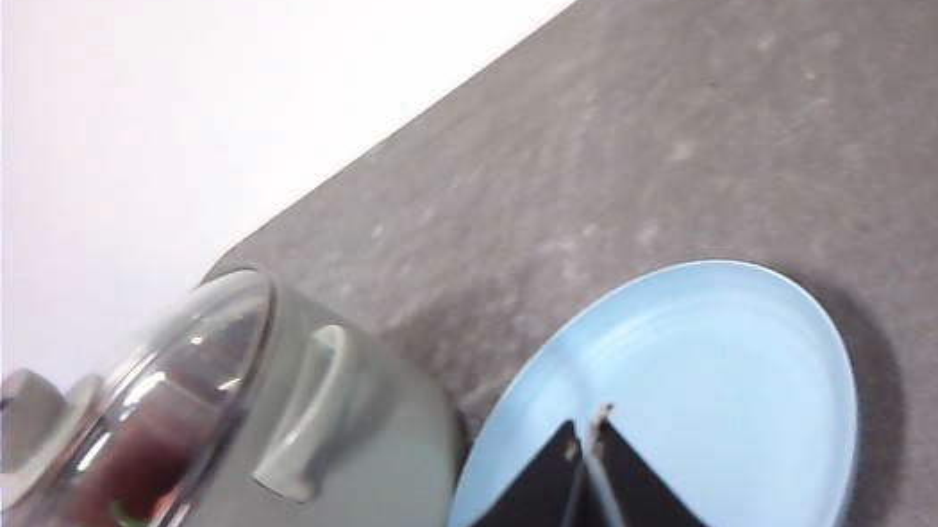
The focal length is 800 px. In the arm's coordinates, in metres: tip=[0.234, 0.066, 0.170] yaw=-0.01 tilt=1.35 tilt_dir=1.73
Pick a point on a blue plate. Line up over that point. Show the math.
Blue plate: pixel (715, 397)
Where the gripper would land: below the picture
Offset right in the picture: about -0.042 m
Offset up in the picture: about 0.156 m
Picture right, in the arm's axes = (cos(yaw), sin(yaw)) = (cos(-0.01), sin(-0.01)) = (1.000, -0.010)
Picture up, in the arm's axes = (-sin(yaw), cos(yaw)) = (0.010, 1.000)
Move = offset right * picture right + offset up * picture up = -0.042 * (1.000, -0.010) + 0.156 * (0.010, 1.000) = (-0.040, 0.156) m
New position = tip + move = (0.234, 0.066) + (-0.040, 0.156) = (0.194, 0.222) m
Distance to move = sqrt((-0.040)^2 + 0.156^2) = 0.161 m
Lined up to begin with (within 0.02 m)? 0.161 >= 0.02, so no
